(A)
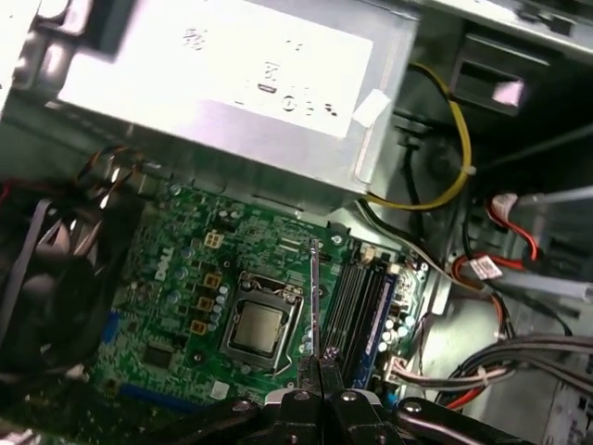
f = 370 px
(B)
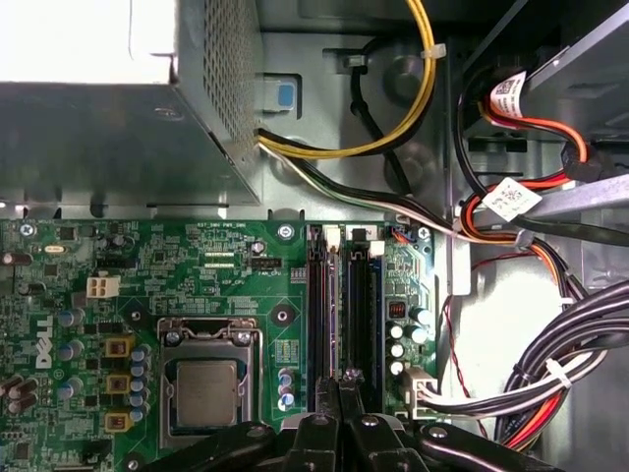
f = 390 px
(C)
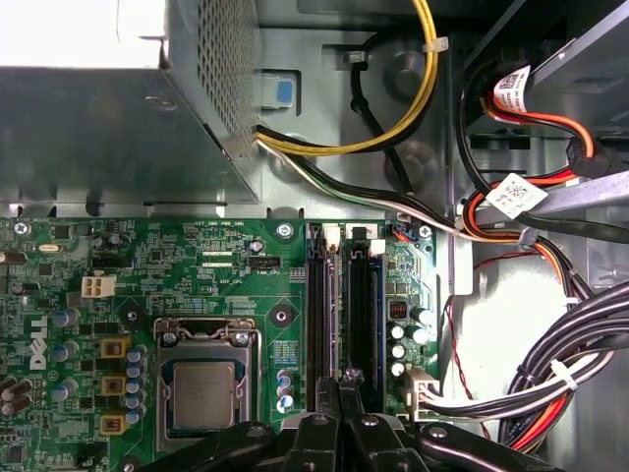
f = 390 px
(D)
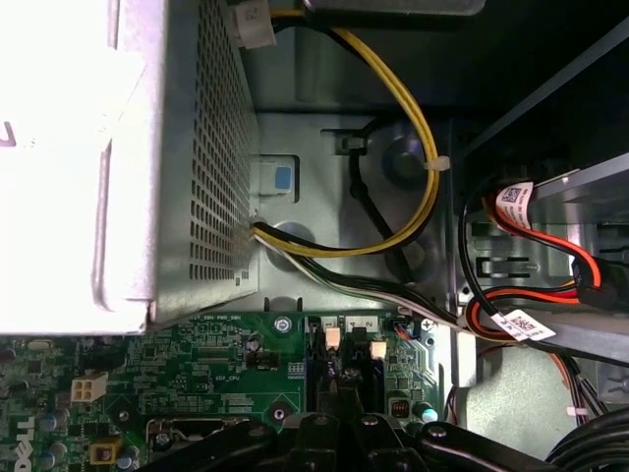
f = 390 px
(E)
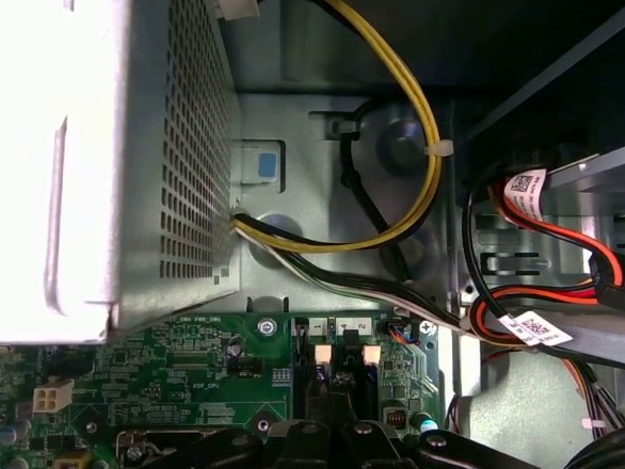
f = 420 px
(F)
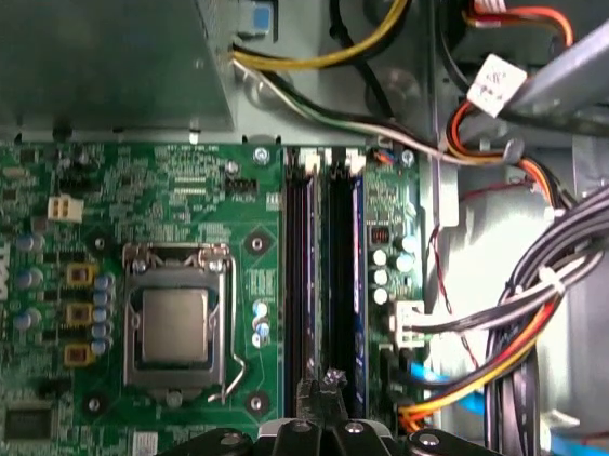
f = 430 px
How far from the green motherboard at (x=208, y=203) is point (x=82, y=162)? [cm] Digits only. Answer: 6.4
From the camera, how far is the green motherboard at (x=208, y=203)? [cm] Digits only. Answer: 20.8
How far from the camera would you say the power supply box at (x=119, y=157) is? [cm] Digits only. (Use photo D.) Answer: 5.7
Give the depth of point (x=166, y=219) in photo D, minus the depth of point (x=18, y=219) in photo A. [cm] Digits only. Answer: -8.4
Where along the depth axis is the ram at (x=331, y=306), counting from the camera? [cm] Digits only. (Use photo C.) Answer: 19.6
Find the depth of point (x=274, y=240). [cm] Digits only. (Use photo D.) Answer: 18.2
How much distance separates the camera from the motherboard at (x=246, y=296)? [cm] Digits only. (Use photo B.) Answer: 20.3
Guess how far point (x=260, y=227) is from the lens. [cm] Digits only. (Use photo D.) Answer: 18.5
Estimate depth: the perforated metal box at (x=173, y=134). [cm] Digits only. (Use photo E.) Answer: 8.0
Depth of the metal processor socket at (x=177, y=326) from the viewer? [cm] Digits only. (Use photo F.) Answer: 19.6
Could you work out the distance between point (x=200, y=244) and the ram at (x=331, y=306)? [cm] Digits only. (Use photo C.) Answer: 7.4
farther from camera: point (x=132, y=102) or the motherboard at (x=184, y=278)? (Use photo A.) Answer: motherboard at (x=184, y=278)
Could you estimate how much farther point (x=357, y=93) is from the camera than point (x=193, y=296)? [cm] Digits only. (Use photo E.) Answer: 11.6
